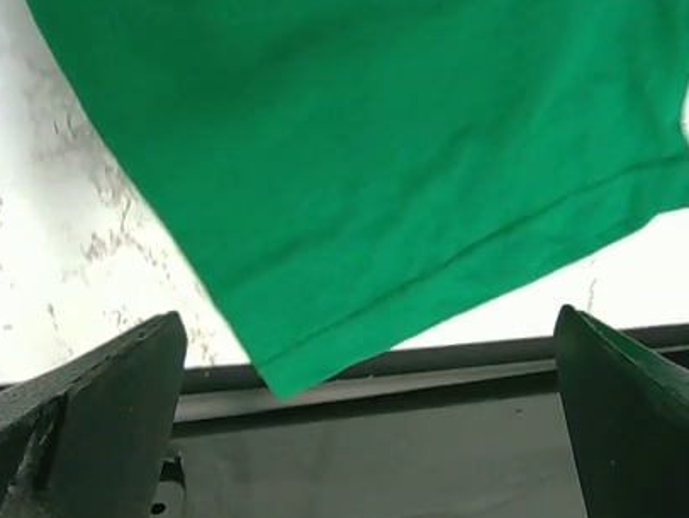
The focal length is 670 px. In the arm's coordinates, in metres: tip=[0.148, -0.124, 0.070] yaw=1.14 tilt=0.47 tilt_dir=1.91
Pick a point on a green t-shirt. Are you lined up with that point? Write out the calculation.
Green t-shirt: pixel (384, 65)
Spot straight below the gripper: (295, 204)
Gap right in the image ≈ 0.028 m
Gap up in the image ≈ 0.039 m
Image right, in the arm's axes = (cos(yaw), sin(yaw)) = (cos(1.14), sin(1.14)) = (0.418, 0.909)
Image up, in the arm's axes = (-sin(yaw), cos(yaw)) = (-0.909, 0.418)
Move = gap right × image right + gap up × image up = 0.028 × (0.418, 0.909) + 0.039 × (-0.909, 0.418) = (-0.024, 0.042) m
Goal = tip + move = (0.148, -0.124) + (-0.024, 0.042) = (0.124, -0.082) m
Length of the move = √((-0.024)² + 0.042²) = 0.048 m
Lined up (within 0.02 m)? 0.048 ≥ 0.02, so no
